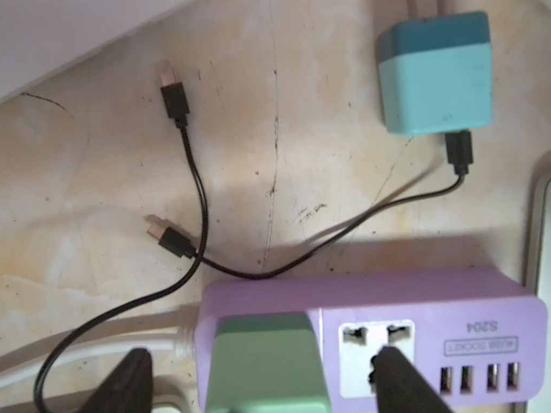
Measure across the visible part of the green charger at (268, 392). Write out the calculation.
Actual size ≈ 3.8 cm
Opposite edges: (206, 397), (327, 389)
Size in pixels = sqrt((327 - 206)^2 + (397 - 389)^2) = 121 px
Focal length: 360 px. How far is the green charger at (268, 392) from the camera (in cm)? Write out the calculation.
Depth = focal length * actual size / size in pixels = 360 * 3.8 / 121 = 11.3 cm
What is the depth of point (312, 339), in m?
0.14
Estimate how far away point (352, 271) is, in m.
0.19
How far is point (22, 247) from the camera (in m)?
0.18
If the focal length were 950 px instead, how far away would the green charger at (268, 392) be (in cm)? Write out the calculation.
Depth = focal length * actual size / size in pixels = 950 * 3.8 / 121 = 29.8 cm
